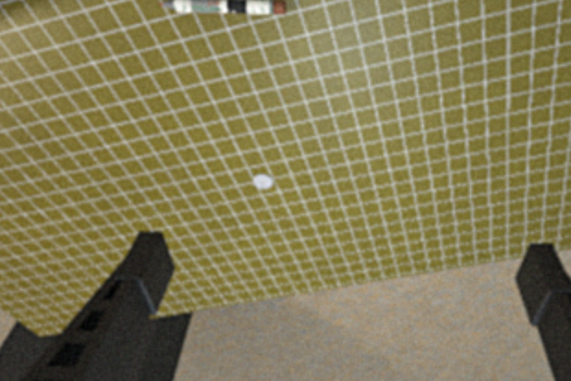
1. What is the projected distance from the fingertips to the marker along the approach direction (centimeters)?
28.5 cm.
2. Find: distance between gripper tips and the coin. Use centimeters.
39.2 cm.
3. How far would my fingertips travel in a straight line to get to the surface at 144,181 (centimeters)?
44.8 cm.
4. What side-to-side motion aligns the claw with the marker (centimeters)?
Left: 10.9 cm.
